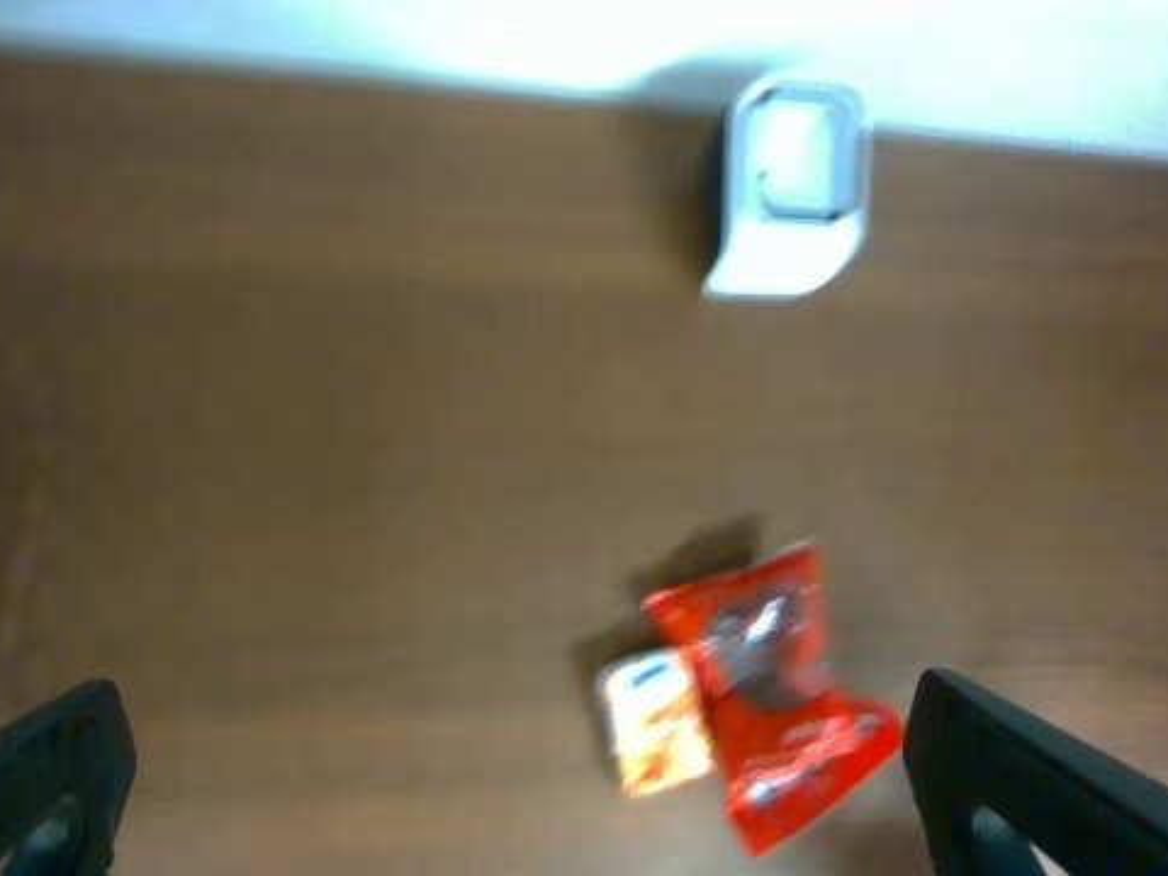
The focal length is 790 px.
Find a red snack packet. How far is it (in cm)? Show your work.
Location: (801, 740)
Edges: (734, 573), (829, 804)
Span in pixels = √((829 − 734)² + (804 − 573)²) = 250 px
Real span ≈ 14.3 cm
Depth = focal length × real span / span in pixels = 790 × 14.3 / 250 = 45.2 cm
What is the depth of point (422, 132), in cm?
56.1
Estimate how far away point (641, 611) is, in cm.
51.2
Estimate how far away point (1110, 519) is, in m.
0.591
